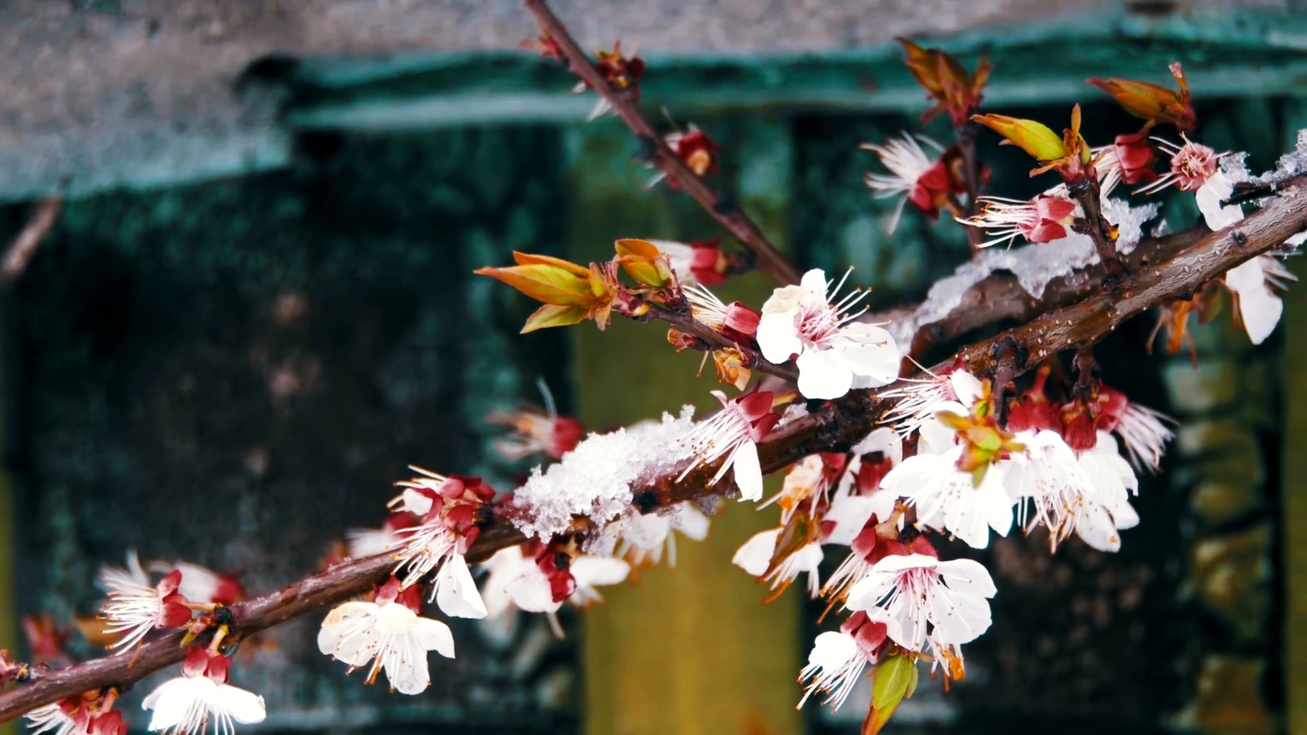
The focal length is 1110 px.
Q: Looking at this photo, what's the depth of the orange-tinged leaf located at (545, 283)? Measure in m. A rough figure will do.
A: The camera is 0.19 m from the orange-tinged leaf located at (545, 283).
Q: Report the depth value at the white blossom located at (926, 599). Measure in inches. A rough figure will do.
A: I'd say 8 in.
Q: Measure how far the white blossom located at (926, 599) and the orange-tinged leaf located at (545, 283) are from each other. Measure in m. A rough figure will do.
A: That's roughly 0.09 m.
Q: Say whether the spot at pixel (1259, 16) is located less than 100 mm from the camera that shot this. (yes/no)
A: No
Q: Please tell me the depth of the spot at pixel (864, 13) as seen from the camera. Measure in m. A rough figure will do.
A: 0.30 m.
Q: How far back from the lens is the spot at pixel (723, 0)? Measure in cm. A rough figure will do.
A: 30 cm.
